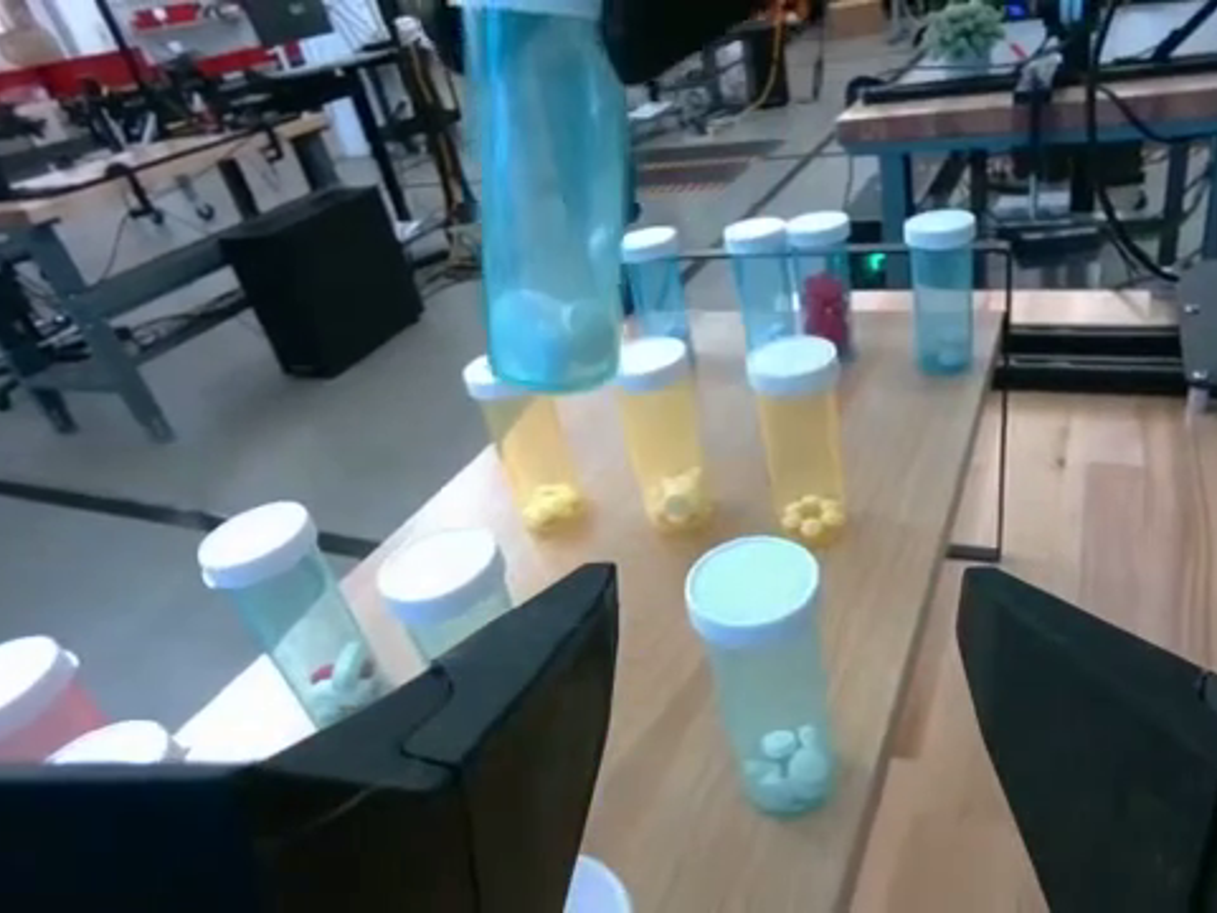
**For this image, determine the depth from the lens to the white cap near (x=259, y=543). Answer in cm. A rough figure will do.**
approx. 20 centimetres

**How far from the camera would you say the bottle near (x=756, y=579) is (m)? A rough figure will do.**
approx. 0.16 metres

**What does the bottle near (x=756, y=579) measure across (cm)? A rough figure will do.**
approx. 2 centimetres

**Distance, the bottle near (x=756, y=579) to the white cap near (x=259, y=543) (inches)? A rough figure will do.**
approx. 5 inches

